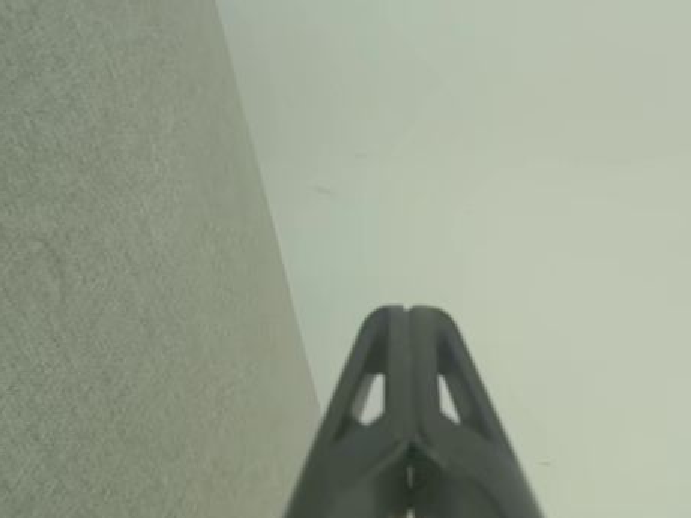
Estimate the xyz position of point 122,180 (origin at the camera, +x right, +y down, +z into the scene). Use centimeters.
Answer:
(-8.4, -2.9, 27.9)

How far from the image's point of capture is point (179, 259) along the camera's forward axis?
12.54 inches

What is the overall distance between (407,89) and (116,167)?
0.284 m

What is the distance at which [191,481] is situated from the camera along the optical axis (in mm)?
309

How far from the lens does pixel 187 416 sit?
0.312m

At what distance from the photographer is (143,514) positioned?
26.6 centimetres

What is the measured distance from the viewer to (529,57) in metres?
0.489

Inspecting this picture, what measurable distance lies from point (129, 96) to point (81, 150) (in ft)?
0.164

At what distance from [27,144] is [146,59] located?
104 millimetres

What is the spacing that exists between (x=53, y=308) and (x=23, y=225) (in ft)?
0.089

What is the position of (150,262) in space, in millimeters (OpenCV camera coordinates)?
(-77, 1, 292)

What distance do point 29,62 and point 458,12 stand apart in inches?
12.74

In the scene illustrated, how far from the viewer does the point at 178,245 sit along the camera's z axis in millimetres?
320

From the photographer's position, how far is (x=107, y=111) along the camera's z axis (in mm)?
274

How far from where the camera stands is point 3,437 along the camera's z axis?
19.9 centimetres

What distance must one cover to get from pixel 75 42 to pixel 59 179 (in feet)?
0.174

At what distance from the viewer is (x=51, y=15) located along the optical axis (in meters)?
0.245

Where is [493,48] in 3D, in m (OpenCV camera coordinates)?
(0.099, -0.141, 0.491)
